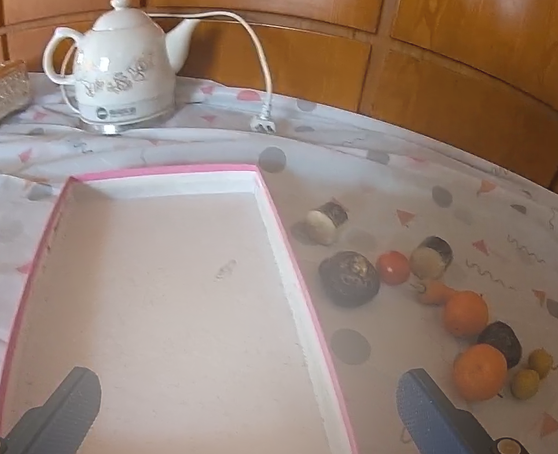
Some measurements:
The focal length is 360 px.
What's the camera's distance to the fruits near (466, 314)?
24.4 centimeters.
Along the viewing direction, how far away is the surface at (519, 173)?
52.1 centimeters.
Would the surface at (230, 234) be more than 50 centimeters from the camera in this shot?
No.
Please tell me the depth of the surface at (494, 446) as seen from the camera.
6.2 centimeters.
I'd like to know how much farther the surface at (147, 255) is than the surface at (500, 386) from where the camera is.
6.9 centimeters.
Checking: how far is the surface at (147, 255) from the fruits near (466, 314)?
25.5 centimeters.
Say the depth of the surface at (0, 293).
21.4 centimeters.
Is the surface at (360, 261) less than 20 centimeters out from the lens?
No.
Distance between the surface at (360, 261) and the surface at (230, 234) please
11.0 centimeters.
